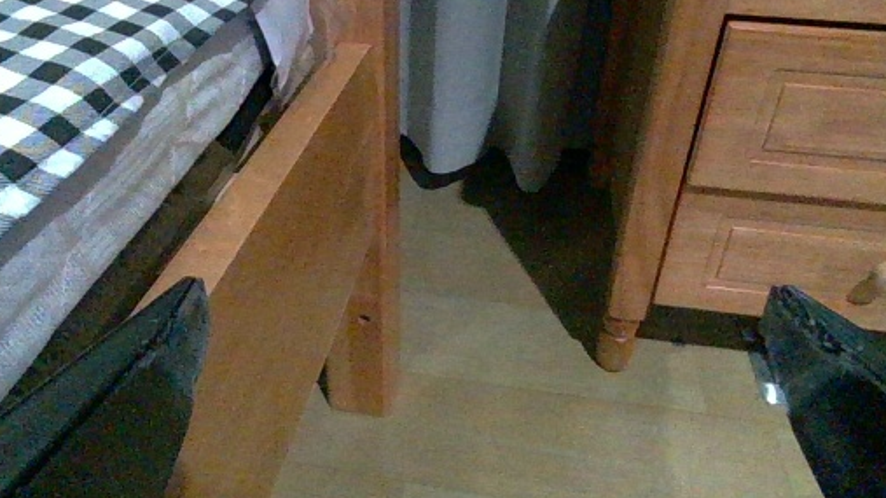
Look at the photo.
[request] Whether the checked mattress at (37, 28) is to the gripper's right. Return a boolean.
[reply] false
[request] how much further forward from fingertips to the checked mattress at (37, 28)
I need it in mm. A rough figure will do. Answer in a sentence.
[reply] Looking down the gripper's axis, the fingertips are behind the checked mattress at (37, 28) by 160mm.
